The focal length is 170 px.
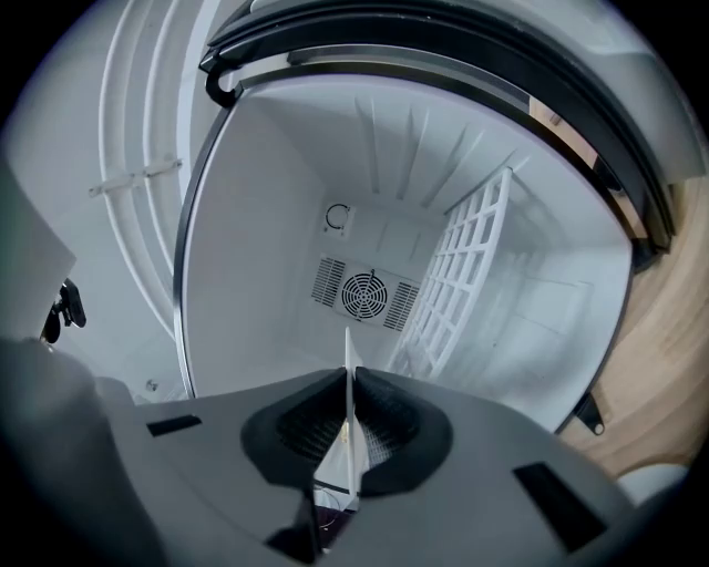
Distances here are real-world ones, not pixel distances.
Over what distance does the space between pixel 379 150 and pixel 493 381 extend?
364mm

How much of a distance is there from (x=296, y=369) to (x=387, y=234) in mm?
307

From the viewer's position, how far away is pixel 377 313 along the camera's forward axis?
0.971ft

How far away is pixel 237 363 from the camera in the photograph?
0.213 meters

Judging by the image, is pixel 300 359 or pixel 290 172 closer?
pixel 290 172

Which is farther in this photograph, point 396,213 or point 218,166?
point 396,213

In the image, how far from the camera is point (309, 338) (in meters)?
0.333

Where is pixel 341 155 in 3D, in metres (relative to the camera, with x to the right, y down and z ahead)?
(-0.014, -0.155, 0.166)

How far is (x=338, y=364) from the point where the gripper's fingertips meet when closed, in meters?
0.249

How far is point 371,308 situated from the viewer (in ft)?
0.965

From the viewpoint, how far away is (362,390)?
9.2cm

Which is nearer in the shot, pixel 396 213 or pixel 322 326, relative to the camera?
pixel 396 213

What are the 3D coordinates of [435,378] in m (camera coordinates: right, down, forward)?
(0.069, 0.077, 0.123)

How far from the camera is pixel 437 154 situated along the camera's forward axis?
11.5 cm

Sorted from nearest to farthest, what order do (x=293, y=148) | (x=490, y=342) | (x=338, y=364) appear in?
(x=293, y=148) → (x=490, y=342) → (x=338, y=364)

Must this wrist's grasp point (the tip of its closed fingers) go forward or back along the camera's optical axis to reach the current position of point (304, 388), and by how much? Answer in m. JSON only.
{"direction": "back", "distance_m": 0.034}

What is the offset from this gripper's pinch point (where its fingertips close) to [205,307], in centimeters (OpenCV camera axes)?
(-14.9, -3.2, 3.5)

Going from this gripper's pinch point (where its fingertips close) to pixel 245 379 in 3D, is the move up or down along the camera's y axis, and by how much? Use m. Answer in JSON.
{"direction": "down", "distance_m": 0.096}

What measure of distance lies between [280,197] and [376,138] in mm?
134

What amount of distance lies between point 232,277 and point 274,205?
10.1cm

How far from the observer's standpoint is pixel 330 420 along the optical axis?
3.26 inches

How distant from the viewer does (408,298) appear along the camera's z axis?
28.7 cm

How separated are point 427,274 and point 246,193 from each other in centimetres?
26.3

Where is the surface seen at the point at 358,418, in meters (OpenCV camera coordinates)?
(0.003, 0.089, 0.097)

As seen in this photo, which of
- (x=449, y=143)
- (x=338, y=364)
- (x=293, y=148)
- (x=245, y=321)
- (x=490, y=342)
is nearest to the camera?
(x=449, y=143)

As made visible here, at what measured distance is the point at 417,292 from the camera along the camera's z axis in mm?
282

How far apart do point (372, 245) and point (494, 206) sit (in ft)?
0.649
